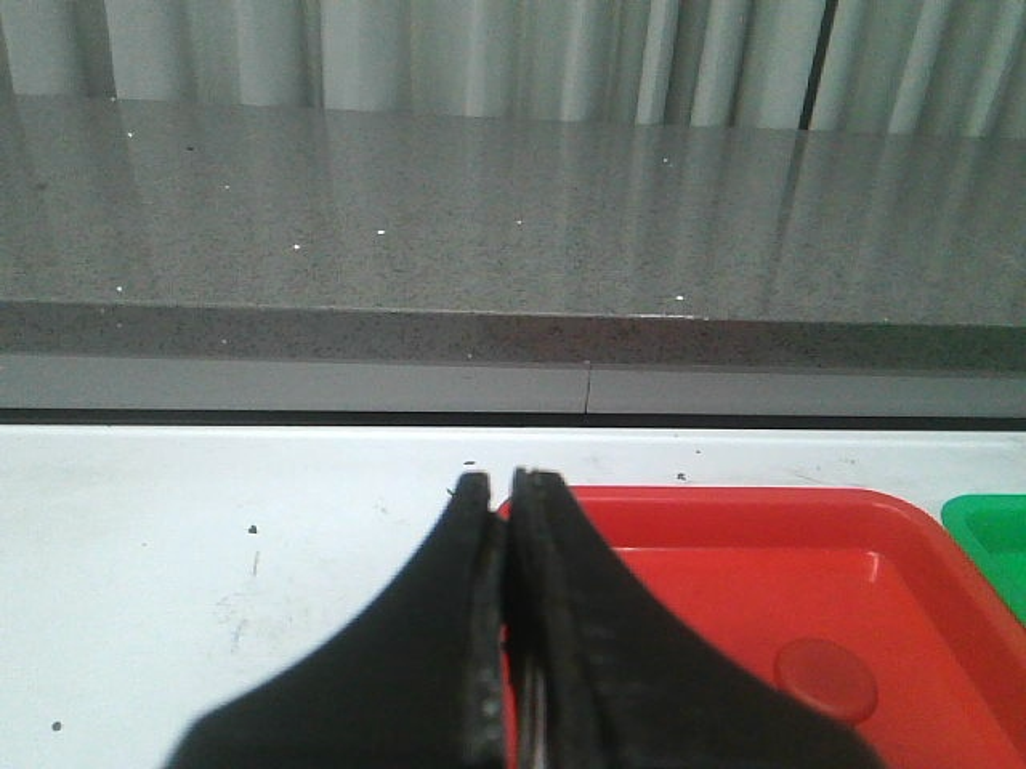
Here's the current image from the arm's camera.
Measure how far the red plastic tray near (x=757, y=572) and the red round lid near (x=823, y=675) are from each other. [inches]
Approx. 6.3 inches.
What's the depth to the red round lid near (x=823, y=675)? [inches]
Approx. 12.0 inches.
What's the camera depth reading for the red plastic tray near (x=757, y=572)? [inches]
Approx. 18.2 inches.
